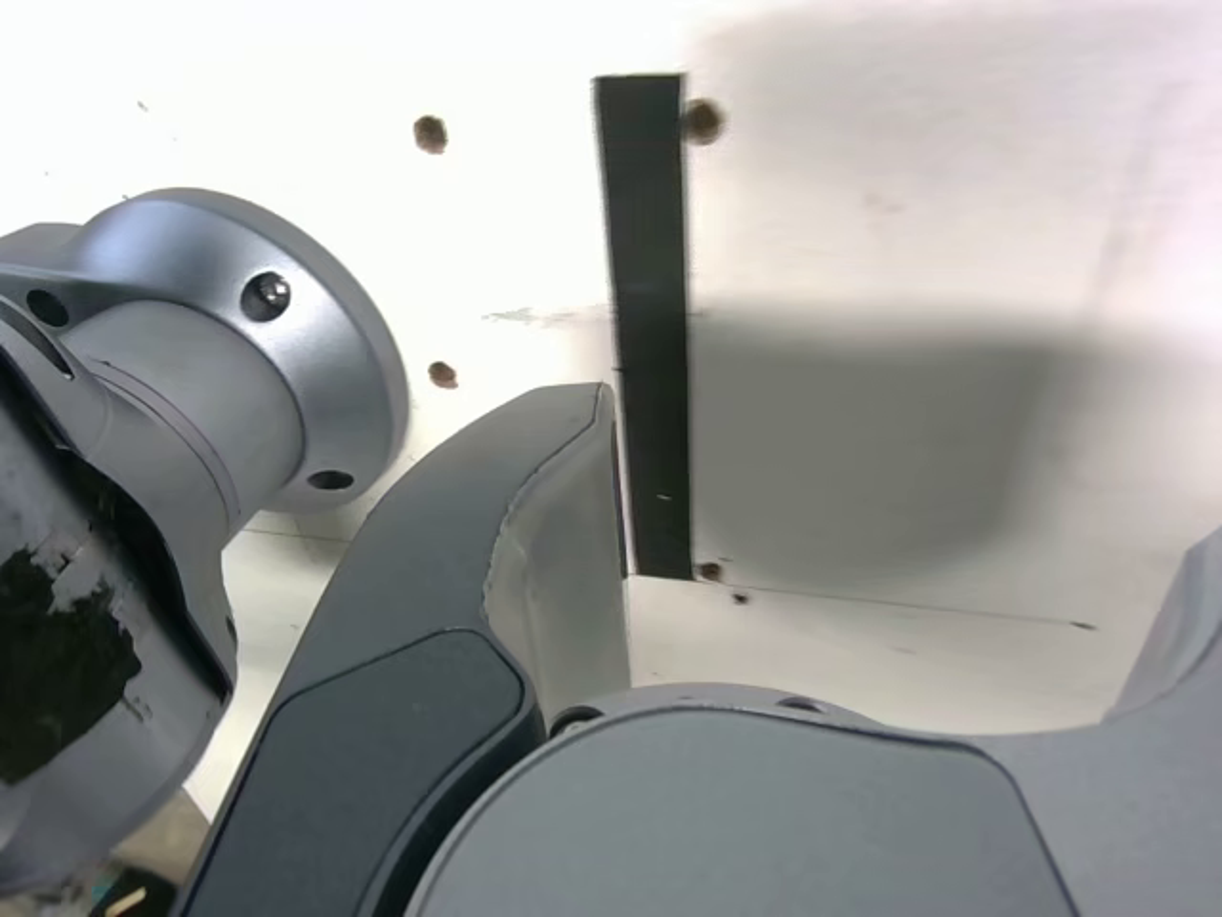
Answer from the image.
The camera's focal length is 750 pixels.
Can I get the width of the straight black tape strip?
1.9 cm
I want to know how far the straight black tape strip is from the camera.
19.0 cm
